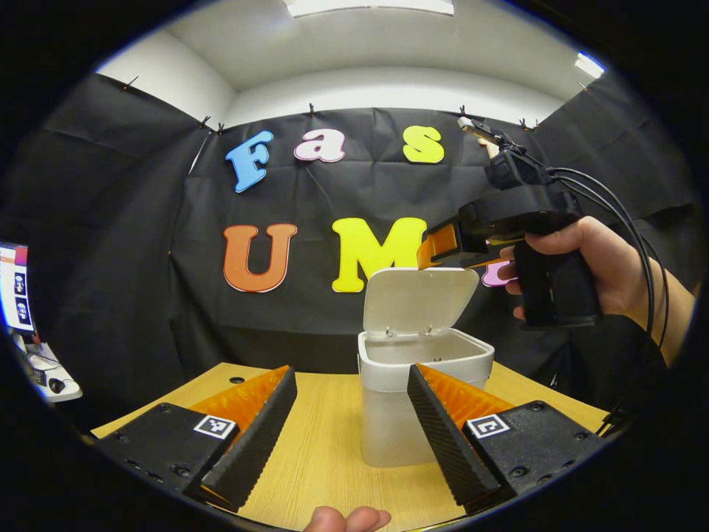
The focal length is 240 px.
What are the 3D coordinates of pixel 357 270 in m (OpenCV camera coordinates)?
(0.009, 0.016, 0.802)

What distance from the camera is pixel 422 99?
36.76 inches

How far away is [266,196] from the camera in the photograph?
2.796 ft

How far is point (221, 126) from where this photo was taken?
36.81 inches

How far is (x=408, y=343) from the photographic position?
16.98 inches

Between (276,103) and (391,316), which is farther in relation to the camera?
(276,103)

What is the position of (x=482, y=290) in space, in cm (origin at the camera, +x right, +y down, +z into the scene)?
(46.1, 9.9, 75.8)

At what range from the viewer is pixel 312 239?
2.697ft

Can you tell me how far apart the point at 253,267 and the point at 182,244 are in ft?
1.259

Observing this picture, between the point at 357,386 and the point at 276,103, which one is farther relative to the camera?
the point at 276,103

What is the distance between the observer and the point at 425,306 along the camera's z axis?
406mm

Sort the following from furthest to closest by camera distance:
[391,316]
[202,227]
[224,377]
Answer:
1. [202,227]
2. [224,377]
3. [391,316]

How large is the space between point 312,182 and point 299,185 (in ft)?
0.174

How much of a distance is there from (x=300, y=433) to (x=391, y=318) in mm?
358

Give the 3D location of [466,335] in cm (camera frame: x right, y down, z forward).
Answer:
(20.3, 14.3, 37.7)

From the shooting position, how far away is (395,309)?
0.405m

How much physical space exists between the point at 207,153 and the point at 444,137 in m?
1.149

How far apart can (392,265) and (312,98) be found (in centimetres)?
109.4

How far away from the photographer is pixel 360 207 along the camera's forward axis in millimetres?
831

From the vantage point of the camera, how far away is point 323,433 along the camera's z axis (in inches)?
15.37

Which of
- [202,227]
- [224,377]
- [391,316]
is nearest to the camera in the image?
[391,316]

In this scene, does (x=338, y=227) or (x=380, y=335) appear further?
(x=338, y=227)

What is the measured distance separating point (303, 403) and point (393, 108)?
138.3 cm
